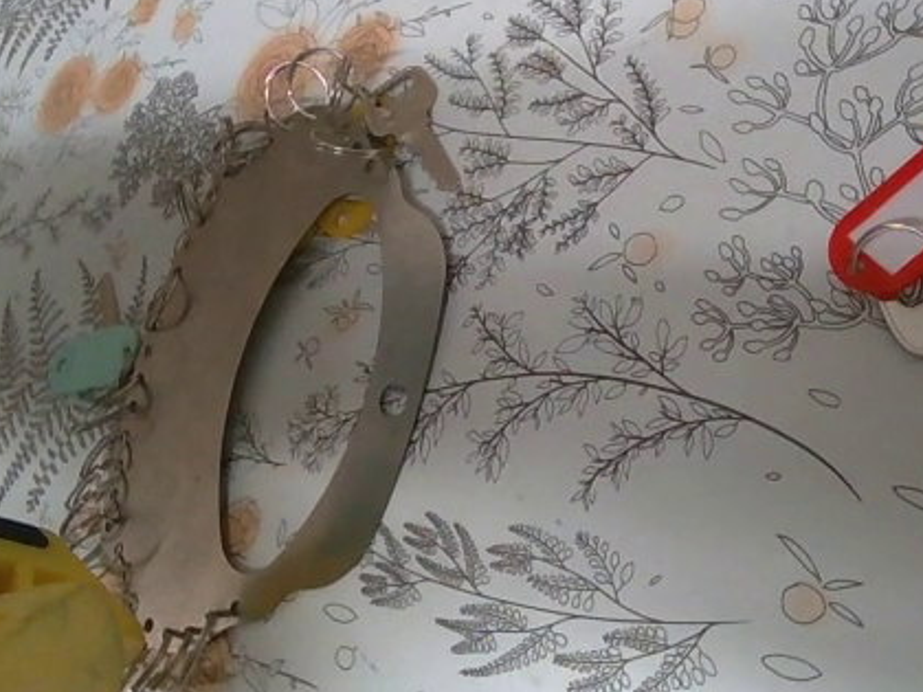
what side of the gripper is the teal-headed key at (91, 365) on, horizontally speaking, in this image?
Left.
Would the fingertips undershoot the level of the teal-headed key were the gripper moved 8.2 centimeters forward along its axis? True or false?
True.
